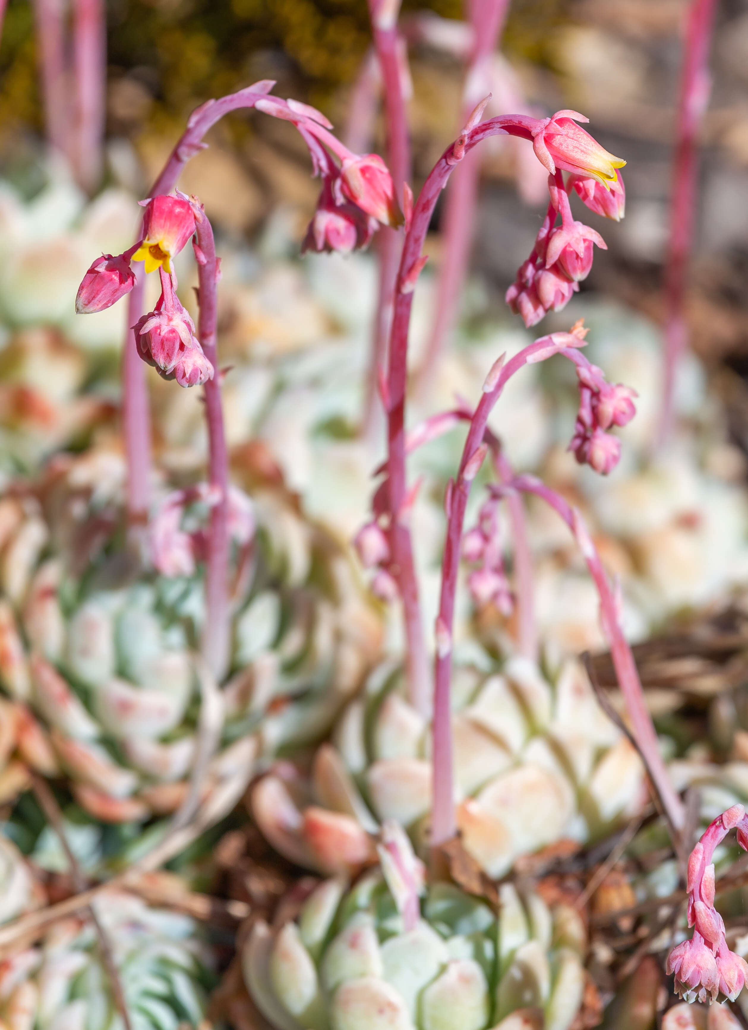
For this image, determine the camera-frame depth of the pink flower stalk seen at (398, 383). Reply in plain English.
Close to 10.3 inches.
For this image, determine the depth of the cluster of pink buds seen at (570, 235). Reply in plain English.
Close to 8.8 inches.
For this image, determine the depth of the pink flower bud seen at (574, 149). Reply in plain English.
Close to 8.5 inches.
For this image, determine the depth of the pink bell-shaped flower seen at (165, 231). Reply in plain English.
Close to 8.4 inches.
